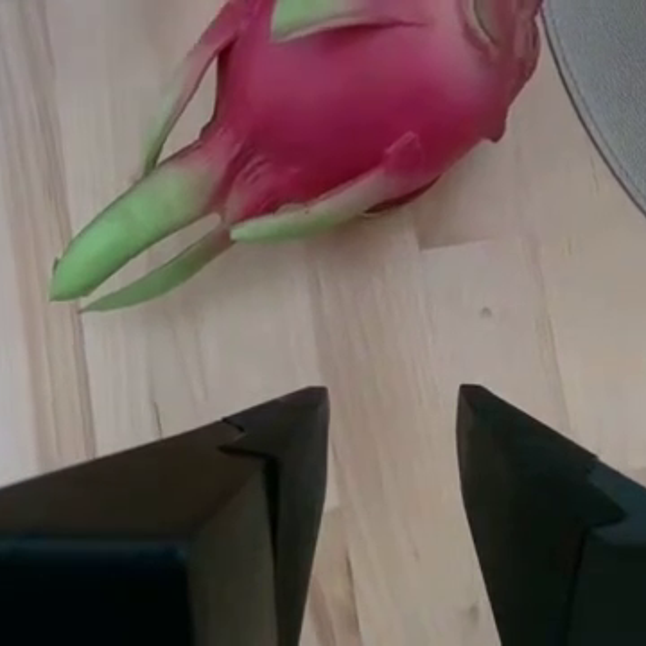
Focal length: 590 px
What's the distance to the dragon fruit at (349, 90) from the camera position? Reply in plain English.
That's 15.6 centimeters.
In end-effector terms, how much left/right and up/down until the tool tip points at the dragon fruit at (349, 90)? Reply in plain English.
It needs 0.6 centimeters to the left and 6.0 centimeters up.
